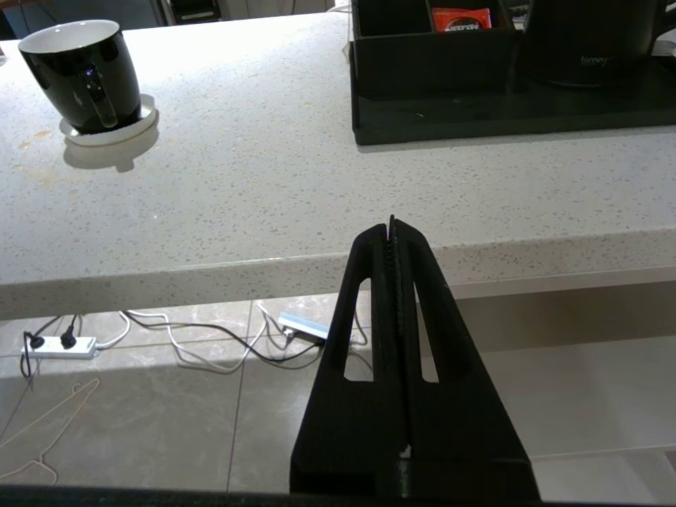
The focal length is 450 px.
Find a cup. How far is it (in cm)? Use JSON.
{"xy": [84, 74], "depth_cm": 40.9}
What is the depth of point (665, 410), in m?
0.625
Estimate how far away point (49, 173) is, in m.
0.425
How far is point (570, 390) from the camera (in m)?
0.655
